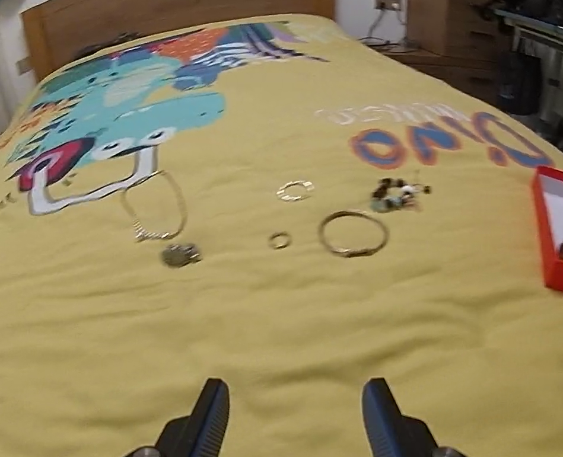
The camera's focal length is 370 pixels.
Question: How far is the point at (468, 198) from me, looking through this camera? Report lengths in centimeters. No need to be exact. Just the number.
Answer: 40

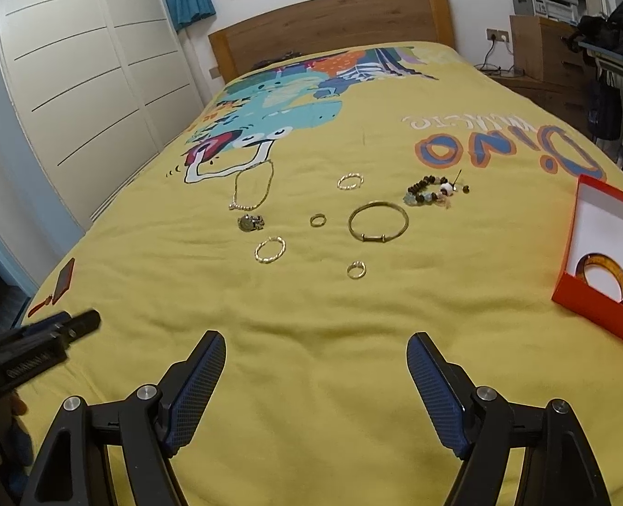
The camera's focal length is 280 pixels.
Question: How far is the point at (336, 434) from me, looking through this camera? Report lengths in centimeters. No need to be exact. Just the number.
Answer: 17

